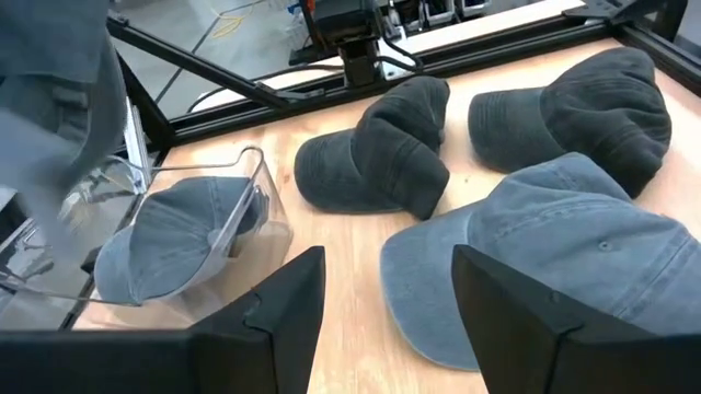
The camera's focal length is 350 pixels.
wrist-cam end effector alignment to the hat seen at [595, 115]: 0.21 m right and 0.02 m up.
gap fingertips the grey cap seen at [151, 257]: 0.25 m.
fingertips to the hat seen at [595, 115] along approach axis: 0.23 m.
